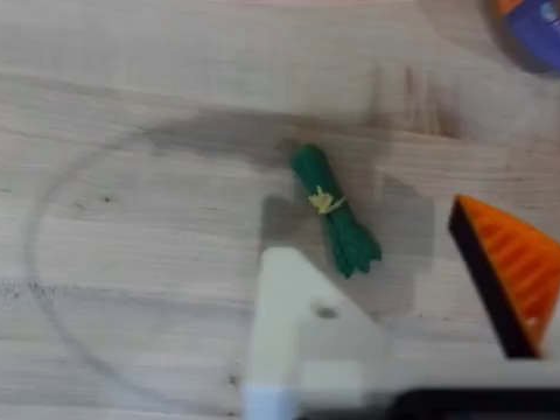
Find the vegetable. Give the pixel, then the depth in centimetres.
Answer:
(334,210), 30.7 cm
For the log: distance between the surface at (153,293) and the surface at (107,305) (centimetres)?
Answer:
~3.3 cm
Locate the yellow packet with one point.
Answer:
No yellow packet visible
